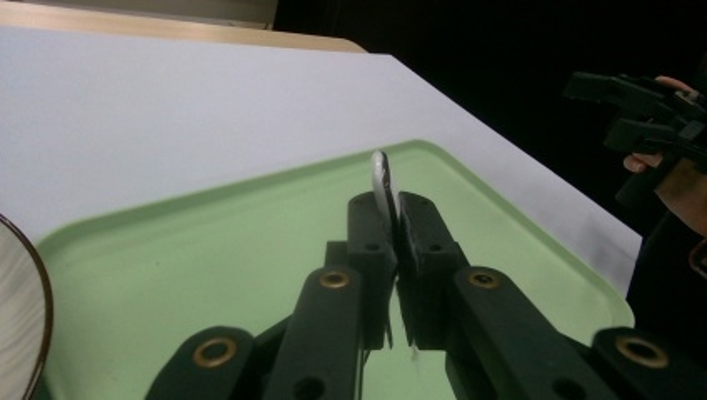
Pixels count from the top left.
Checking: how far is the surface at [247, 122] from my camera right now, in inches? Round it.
13 in

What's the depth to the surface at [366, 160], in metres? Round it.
0.34 m

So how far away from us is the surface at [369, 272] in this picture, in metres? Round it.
0.08 m

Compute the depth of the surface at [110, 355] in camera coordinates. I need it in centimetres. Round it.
15 cm

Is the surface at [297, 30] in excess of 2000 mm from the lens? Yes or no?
no

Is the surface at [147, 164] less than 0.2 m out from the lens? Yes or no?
no

